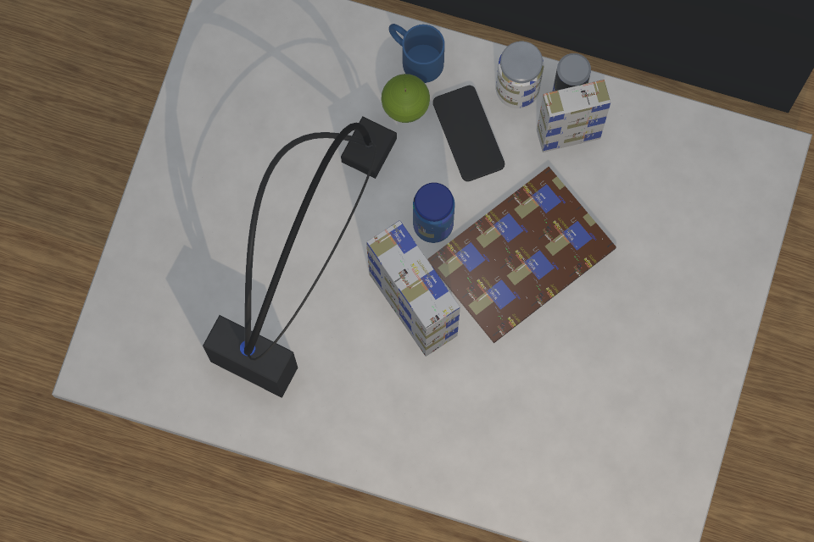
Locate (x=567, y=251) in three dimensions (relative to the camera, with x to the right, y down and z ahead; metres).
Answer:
(0.254, -0.030, 3.264)

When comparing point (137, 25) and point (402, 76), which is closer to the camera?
point (402, 76)

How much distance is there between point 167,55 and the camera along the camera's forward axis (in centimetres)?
406.2

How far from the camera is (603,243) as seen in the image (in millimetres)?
3267

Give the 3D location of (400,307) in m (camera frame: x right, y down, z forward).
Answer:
(-0.010, 0.056, 3.159)

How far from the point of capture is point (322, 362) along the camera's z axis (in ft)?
10.62

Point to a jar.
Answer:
(433, 212)

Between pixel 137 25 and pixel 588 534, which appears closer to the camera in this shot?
pixel 588 534

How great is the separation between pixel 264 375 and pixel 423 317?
0.856 ft

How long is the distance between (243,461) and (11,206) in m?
0.68

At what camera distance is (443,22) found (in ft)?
13.37

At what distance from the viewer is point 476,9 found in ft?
13.15

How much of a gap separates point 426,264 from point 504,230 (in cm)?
25.5

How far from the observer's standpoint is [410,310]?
120.80 inches

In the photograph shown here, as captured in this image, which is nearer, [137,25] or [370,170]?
[370,170]

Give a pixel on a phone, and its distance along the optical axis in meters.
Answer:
(468, 133), 3.315 meters

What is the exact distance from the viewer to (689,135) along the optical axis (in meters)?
3.32

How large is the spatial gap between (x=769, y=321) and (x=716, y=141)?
2.327 ft

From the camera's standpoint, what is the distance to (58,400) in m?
3.90
